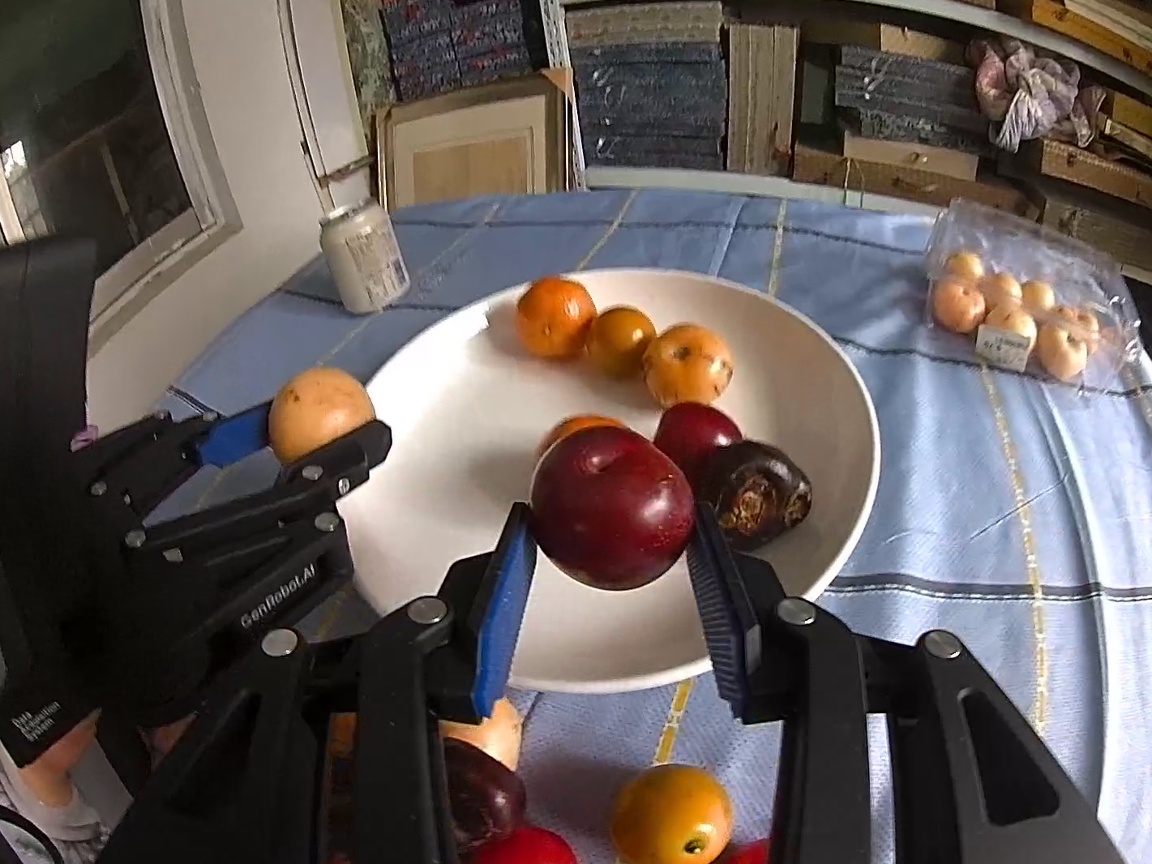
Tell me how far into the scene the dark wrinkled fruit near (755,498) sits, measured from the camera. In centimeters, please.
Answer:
Roughly 17.5 cm.
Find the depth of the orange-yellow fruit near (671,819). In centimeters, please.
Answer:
9.8 cm.
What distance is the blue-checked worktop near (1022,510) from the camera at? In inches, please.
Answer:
7.2 in.
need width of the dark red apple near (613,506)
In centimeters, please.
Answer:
Looks like 3.8 cm.
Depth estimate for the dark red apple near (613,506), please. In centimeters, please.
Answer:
It's about 10.2 cm away.
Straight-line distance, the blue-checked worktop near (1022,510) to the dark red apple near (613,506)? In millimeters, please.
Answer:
Around 227 mm, point to point.
